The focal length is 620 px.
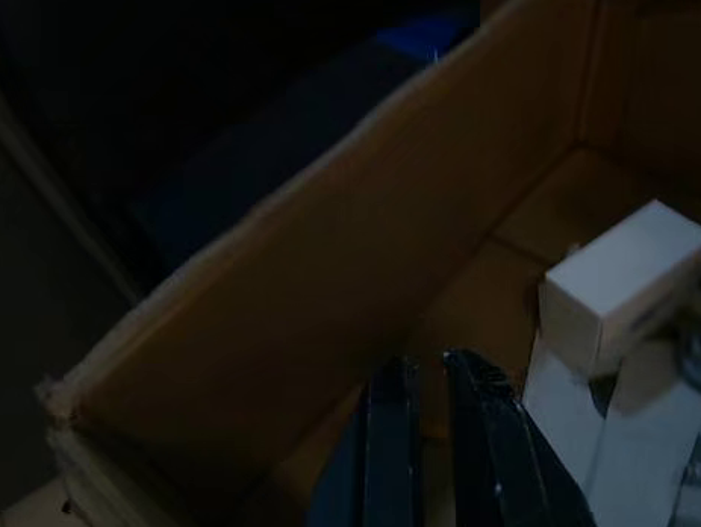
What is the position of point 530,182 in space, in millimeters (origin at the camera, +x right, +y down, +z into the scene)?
(135, -60, 457)

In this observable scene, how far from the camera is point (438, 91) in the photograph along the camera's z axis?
0.331 m

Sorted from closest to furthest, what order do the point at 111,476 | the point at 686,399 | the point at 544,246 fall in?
the point at 111,476 < the point at 686,399 < the point at 544,246

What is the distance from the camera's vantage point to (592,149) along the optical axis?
1.578ft

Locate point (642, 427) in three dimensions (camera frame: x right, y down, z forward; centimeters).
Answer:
(16.8, 9.5, 34.1)

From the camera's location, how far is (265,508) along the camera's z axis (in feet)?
1.098

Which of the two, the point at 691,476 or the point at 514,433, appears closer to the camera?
the point at 514,433

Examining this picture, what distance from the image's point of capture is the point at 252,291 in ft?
0.913

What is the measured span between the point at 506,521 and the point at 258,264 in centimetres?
22.0

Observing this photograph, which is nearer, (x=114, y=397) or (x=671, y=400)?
(x=114, y=397)

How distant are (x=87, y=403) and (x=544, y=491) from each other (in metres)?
0.203

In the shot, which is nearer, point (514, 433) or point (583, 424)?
point (514, 433)

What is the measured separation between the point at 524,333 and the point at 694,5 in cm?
23.1

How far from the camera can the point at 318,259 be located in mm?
305

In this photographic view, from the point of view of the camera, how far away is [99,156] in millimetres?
318

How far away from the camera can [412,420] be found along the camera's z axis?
0.084 metres

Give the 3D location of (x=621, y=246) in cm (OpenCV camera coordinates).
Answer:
(15.9, -1.0, 35.2)

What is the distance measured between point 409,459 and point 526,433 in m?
0.016

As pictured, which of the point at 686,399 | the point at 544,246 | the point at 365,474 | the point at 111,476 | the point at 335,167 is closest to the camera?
the point at 365,474

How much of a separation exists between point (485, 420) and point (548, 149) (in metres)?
0.411

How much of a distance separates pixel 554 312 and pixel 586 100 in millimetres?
184

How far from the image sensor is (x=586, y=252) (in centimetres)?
35.4

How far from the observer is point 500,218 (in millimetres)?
443
